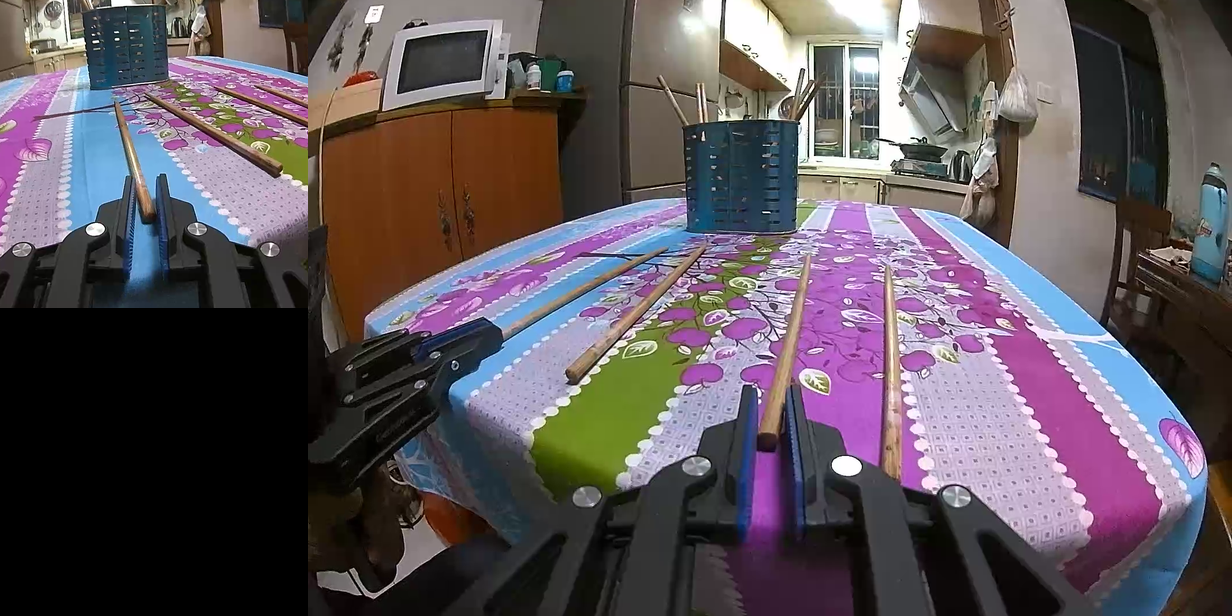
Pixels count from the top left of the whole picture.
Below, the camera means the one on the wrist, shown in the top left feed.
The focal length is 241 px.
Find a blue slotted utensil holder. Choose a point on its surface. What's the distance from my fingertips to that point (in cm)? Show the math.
Where the fingertips would meet: pixel (143, 183), depth ≈ 13.1 cm
Blue slotted utensil holder: pixel (127, 46), depth ≈ 39.0 cm
Forward = object depth - fingertip depth = 39.0 - 13.1 = 25.9 cm
Right of the fingertips ≈ -2.7 cm
Down from the fingertips ≈ -15.8 cm
Straight-line distance = √(forward² + right² + down²) = √(25.9² + (-2.7)² + (-15.8)²) = 30.5 cm
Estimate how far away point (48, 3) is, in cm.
311.7
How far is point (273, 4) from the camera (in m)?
1.650
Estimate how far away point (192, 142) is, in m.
0.188
